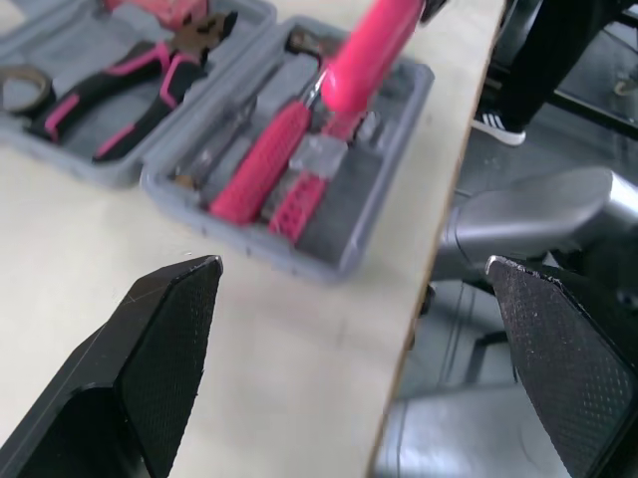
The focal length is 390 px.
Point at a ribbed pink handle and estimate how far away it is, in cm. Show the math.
Pixel: (259, 165)
Edges: (248, 152), (280, 175)
Span in the image = √((280 - 248)² + (175 - 152)²) = 39 px
True span ≈ 2.3 cm
Depth = focal length × true span / span in the image = 390 × 2.3 / 39 = 23.0 cm
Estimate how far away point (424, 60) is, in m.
0.338
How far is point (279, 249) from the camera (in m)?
0.191
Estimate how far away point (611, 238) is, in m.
0.354
